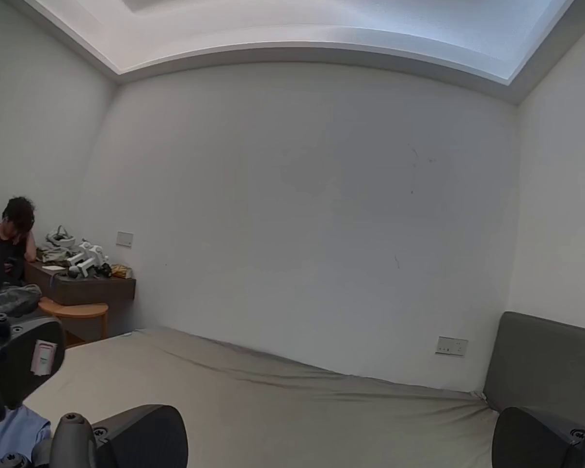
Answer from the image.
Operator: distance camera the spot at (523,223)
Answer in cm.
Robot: 115
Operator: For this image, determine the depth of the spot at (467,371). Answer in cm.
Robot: 114
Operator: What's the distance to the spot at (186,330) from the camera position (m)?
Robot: 1.56
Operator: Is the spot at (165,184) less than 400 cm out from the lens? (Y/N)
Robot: Y
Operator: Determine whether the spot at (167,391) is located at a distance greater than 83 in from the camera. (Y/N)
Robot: N
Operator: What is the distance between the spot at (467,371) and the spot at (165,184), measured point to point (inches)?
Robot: 86
